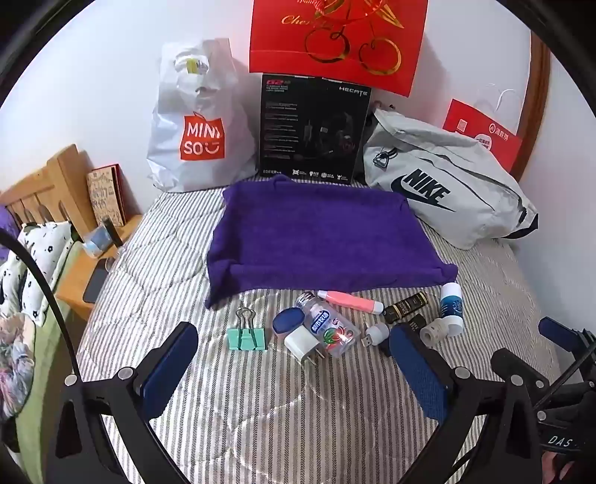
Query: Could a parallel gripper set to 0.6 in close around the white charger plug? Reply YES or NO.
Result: NO
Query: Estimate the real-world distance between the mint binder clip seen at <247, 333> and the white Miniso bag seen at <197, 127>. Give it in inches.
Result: approximately 13.4 in
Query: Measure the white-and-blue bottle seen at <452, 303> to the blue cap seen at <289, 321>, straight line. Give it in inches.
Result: approximately 8.9 in
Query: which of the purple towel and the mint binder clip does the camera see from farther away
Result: the purple towel
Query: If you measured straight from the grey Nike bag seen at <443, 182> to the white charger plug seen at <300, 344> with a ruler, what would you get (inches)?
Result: approximately 15.1 in
